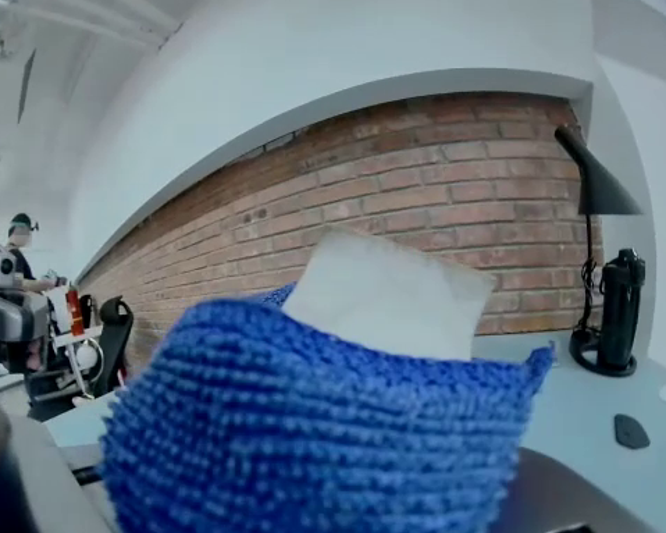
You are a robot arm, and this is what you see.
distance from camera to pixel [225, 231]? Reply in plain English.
The estimated depth of pixel [225, 231] from the camera is 79.1 cm.
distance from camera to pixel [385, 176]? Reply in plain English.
The estimated depth of pixel [385, 176] from the camera is 57.0 cm.
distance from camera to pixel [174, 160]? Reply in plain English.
The estimated depth of pixel [174, 160] from the camera is 72.8 cm.
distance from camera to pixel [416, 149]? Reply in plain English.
The estimated depth of pixel [416, 149] from the camera is 53.8 cm.
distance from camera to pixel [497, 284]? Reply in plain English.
The estimated depth of pixel [497, 284] from the camera is 46.6 cm.
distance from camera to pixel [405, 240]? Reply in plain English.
The estimated depth of pixel [405, 240] from the camera is 55.4 cm.
